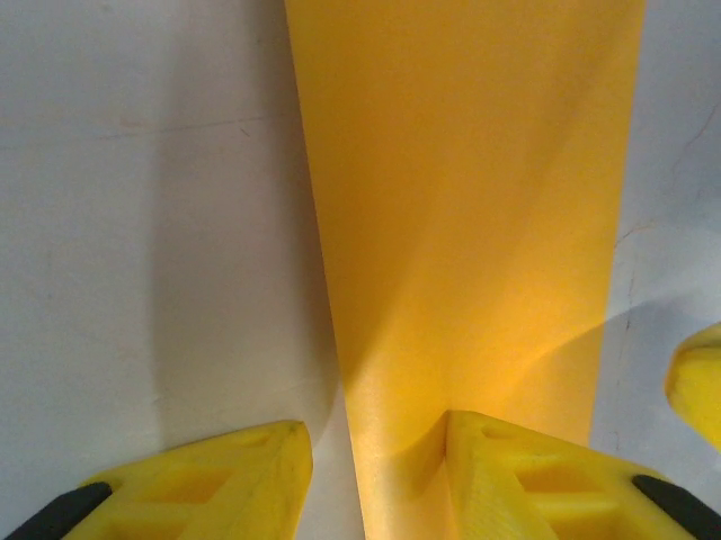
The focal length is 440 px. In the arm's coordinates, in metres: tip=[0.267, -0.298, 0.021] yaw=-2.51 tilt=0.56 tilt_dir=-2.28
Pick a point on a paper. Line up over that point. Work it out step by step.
Paper: at (473, 203)
Going straight down, the gripper lands at: (367, 433)
Offset right in the image: about 0.027 m
Offset up in the image: about 0.046 m
Image right, in the arm's axes = (cos(yaw), sin(yaw)) = (cos(-2.51), sin(-2.51)) = (-0.807, -0.590)
Image up, in the arm's axes = (-sin(yaw), cos(yaw)) = (0.590, -0.807)
Move = offset right * image right + offset up * image up = 0.027 * (-0.807, -0.590) + 0.046 * (0.590, -0.807) = (0.005, -0.053) m
Target = tip + move = (0.267, -0.298) + (0.005, -0.053) = (0.272, -0.351) m
Distance to move = sqrt(0.005^2 + (-0.053)^2) = 0.053 m
Lined up before the move (within 0.02 m)? 0.053 >= 0.02, so no
